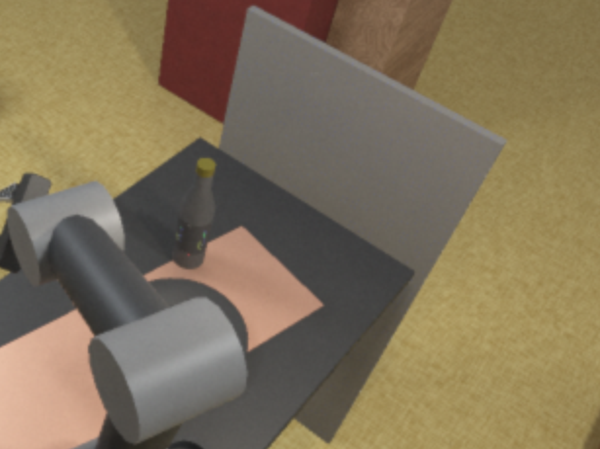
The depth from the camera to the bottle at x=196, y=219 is 1268mm.
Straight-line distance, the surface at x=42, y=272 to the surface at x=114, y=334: 242mm.
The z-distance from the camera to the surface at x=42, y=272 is 837mm.
